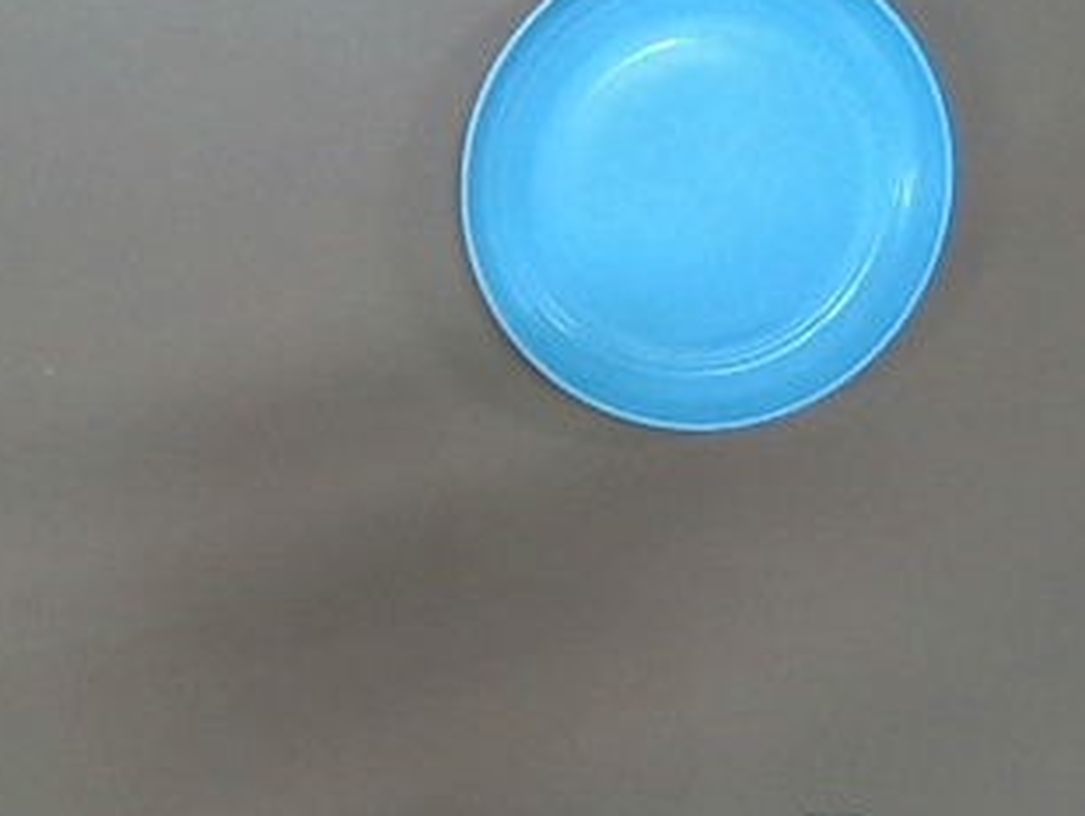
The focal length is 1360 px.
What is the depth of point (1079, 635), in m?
0.613
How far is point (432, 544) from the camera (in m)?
0.581
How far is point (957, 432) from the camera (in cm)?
59.0
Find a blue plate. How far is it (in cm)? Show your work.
Location: (708, 152)
Endpoints: (463, 182), (950, 182)
Span in pixels = 950 − 463 = 487 px
Actual span ≈ 19.6 cm
Depth = focal length × actual span / span in pixels = 1360 × 19.6 / 487 = 54.7 cm
